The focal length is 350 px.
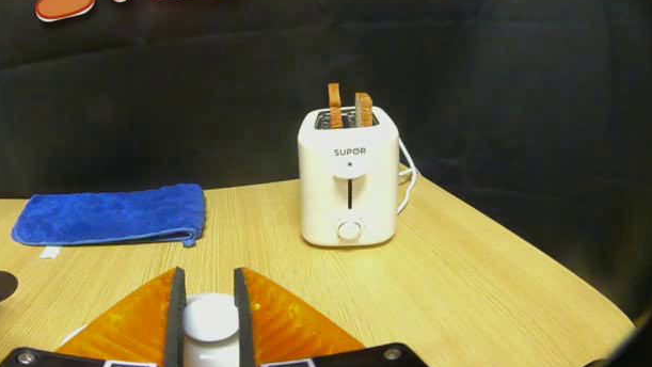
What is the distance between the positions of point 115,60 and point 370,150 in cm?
42.4

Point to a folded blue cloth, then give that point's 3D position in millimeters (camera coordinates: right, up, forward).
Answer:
[108,216], at (-337, -73, 462)

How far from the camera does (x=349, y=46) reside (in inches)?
20.22

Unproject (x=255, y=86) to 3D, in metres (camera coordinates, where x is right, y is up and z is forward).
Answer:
(-0.108, 0.174, 0.515)

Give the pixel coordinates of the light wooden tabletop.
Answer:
(480,306)

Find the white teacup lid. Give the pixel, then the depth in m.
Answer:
[210, 344], 0.108 m

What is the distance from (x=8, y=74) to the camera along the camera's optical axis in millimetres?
374

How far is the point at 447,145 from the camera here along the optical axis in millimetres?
638

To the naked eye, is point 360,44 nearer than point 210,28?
No

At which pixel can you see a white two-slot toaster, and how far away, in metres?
(349,176), 0.367 metres

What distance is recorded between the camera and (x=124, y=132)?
0.498 metres

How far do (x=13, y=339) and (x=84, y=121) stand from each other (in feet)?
1.432

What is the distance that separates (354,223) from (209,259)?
0.596 ft

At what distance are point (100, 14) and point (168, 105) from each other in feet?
0.692

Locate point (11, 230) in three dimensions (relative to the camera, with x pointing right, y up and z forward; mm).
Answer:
(-507, -126, 391)

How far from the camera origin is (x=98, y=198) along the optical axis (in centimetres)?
50.3

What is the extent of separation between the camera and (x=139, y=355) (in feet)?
0.263

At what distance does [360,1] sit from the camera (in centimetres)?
47.5

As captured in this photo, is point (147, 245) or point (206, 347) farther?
point (147, 245)

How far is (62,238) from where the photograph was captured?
0.393 meters

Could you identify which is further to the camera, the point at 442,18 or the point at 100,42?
the point at 442,18
